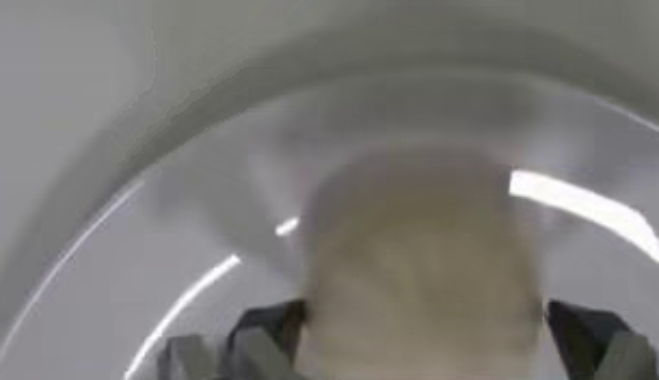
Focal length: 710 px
pixel (16, 134) z-depth: 25 centimetres
pixel (569, 93) camera range: 23 centimetres
distance from camera to pixel (72, 188): 25 centimetres
measured depth of pixel (240, 214): 24 centimetres
pixel (338, 232) camera depth: 25 centimetres
dist pixel (482, 70) to pixel (495, 167): 3 centimetres
